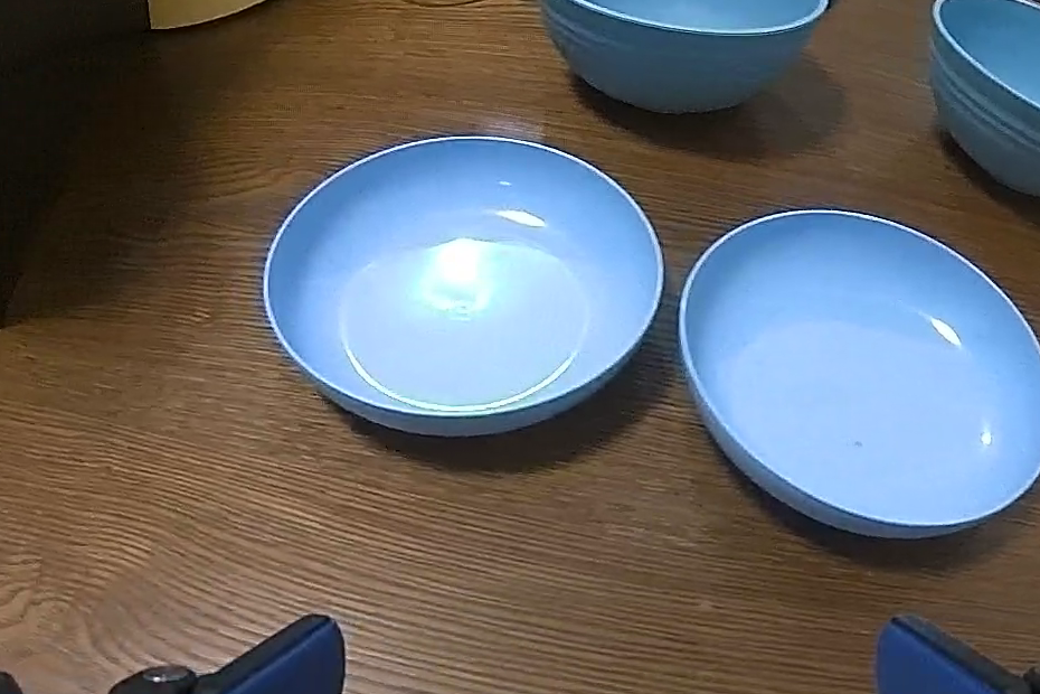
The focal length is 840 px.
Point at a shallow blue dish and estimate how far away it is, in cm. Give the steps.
Location: (457, 284)
Opposite edges: (264, 285), (662, 285)
Size in the image = 662 - 264 = 398 px
Physical size: about 14.3 cm
Distance = focal length * physical size / size in the image = 840 * 14.3 / 398 = 30.2 cm
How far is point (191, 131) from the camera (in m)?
0.38
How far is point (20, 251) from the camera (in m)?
0.31
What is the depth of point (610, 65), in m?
0.36
